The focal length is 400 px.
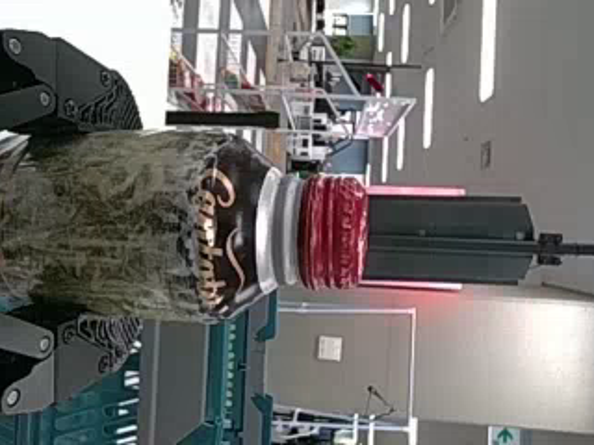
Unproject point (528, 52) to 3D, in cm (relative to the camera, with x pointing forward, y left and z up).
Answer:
(348.8, -199.7, 147.3)

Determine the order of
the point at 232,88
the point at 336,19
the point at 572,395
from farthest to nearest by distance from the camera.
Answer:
the point at 336,19 > the point at 572,395 > the point at 232,88

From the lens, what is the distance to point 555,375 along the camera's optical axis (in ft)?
7.039

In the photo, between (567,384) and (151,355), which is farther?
(567,384)

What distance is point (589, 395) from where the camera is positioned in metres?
2.130

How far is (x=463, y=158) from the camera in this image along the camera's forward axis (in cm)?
459.5

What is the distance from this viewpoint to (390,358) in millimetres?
2233

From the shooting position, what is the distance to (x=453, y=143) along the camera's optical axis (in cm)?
493.2

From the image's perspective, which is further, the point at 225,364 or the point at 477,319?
the point at 477,319

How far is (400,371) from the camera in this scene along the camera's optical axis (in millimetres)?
2226

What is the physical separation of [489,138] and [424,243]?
309.5 centimetres

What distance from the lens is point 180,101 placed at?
2139mm

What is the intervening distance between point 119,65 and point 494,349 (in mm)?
2263

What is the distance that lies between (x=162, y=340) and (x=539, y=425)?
2529 millimetres

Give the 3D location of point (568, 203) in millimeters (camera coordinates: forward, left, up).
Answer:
(2719, -1823, 132)

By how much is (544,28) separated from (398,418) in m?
3.218

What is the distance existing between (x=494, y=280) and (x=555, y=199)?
170.7 cm

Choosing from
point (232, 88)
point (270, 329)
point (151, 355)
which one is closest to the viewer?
point (151, 355)

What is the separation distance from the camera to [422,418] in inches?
86.89

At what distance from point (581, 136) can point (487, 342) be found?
157.4cm

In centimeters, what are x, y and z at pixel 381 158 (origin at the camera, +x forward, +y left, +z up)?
(664.1, -138.0, 105.5)

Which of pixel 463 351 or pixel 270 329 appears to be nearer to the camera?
pixel 270 329

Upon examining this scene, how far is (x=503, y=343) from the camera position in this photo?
2.174 m
